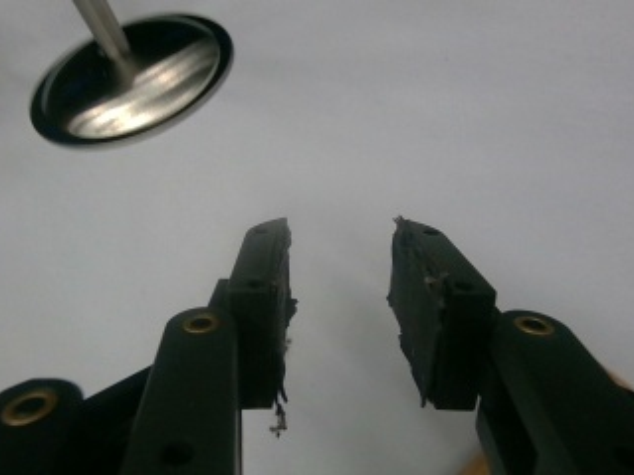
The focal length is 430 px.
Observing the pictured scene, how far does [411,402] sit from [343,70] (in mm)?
198

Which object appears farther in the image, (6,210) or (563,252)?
(6,210)

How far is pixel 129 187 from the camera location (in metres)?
0.236

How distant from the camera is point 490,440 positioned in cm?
6.9

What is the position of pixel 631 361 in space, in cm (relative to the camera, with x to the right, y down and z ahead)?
(11.0, 4.3, 15.5)

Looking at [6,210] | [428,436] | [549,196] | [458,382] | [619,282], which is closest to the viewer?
[458,382]

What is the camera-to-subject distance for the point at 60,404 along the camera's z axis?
0.056m

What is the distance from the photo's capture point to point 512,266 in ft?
0.592

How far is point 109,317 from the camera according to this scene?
0.191 meters

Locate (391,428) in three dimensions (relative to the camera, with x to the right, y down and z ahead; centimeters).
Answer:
(2.6, 6.7, 15.2)

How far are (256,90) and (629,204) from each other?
205 mm

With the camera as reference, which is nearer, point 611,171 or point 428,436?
point 428,436

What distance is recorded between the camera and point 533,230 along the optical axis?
0.618ft

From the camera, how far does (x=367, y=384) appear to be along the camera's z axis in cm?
16.1

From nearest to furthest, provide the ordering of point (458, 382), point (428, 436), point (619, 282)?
1. point (458, 382)
2. point (428, 436)
3. point (619, 282)

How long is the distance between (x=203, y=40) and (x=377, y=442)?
278 mm

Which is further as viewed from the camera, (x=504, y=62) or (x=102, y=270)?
(x=504, y=62)

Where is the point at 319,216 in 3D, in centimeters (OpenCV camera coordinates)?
(0.1, -1.0, 20.7)

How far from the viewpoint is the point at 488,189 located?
0.203 metres

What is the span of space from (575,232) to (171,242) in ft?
0.599

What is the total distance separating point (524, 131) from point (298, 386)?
0.166m

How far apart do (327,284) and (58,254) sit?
141mm

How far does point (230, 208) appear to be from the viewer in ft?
0.712
